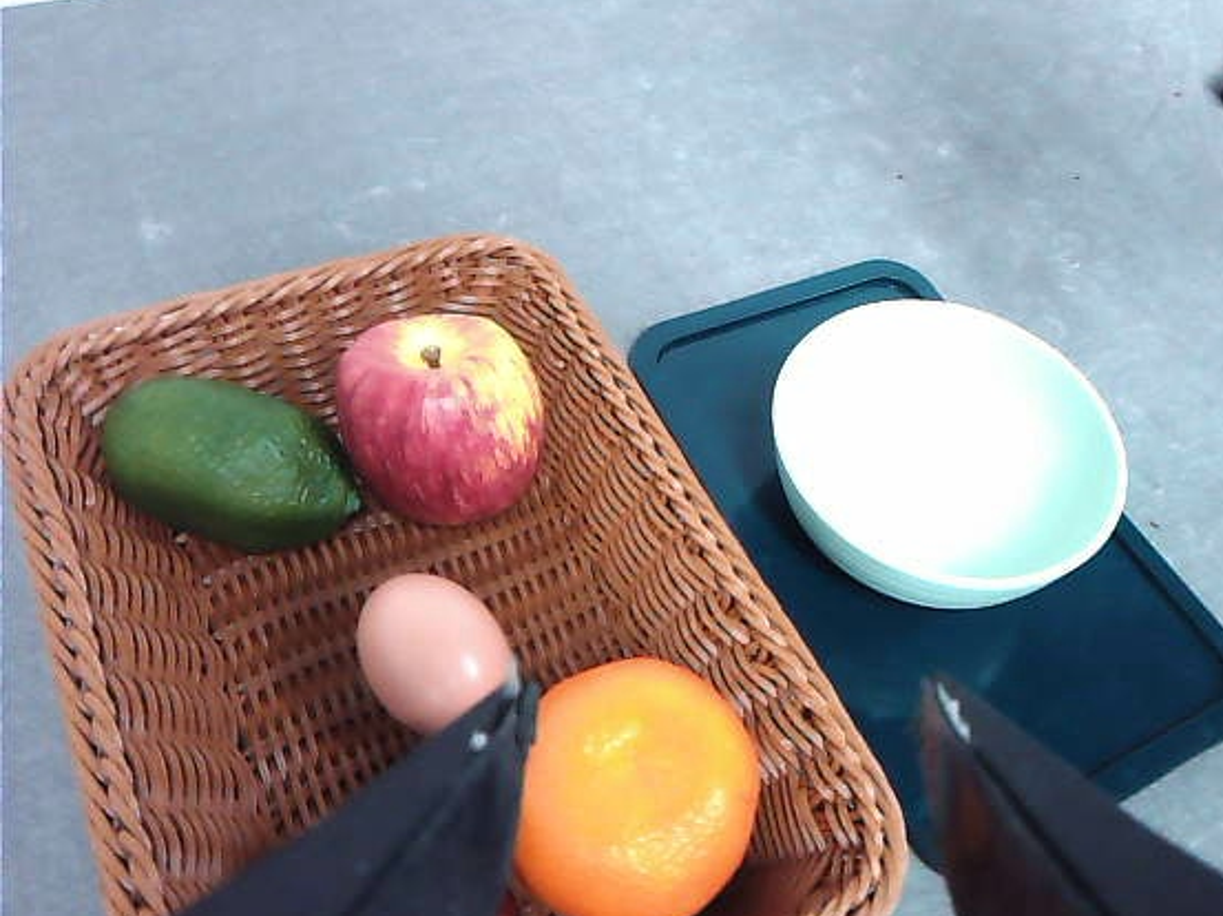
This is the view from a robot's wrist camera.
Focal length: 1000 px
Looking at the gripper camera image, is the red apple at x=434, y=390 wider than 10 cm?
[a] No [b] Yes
[a]
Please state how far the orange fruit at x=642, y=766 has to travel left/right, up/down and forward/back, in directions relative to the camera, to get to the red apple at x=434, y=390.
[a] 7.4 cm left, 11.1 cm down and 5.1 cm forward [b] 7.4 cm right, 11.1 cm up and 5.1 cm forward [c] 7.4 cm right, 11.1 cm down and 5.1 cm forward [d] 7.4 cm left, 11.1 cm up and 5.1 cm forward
[d]
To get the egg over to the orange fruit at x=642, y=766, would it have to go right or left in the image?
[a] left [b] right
[b]
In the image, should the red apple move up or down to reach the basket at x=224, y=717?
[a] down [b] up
[a]
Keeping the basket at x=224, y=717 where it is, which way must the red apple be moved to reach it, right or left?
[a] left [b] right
[a]
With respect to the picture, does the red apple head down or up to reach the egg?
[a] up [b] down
[b]
